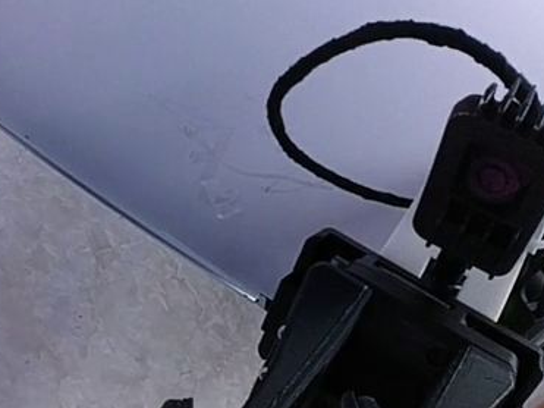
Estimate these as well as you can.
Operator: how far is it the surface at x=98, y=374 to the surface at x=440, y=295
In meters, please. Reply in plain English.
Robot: The straight-line distance between the surface at x=98, y=374 and the surface at x=440, y=295 is 0.340 meters.
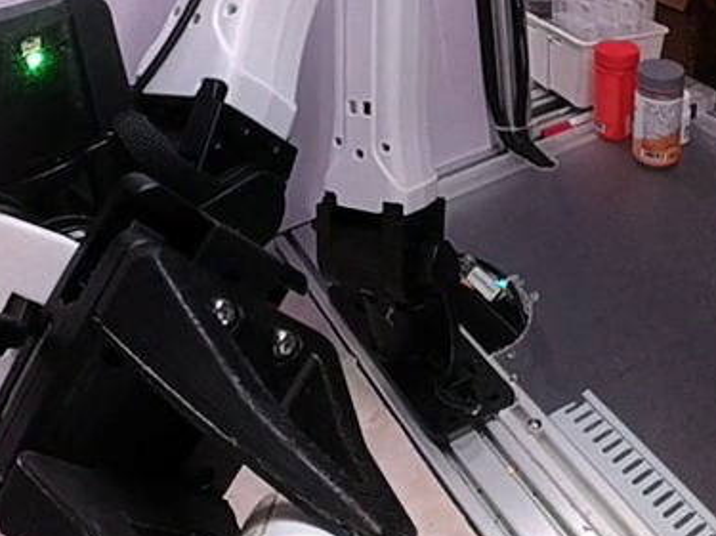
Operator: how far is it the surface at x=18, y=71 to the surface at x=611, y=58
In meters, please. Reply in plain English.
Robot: The straight-line distance between the surface at x=18, y=71 and the surface at x=611, y=58 is 0.648 meters.
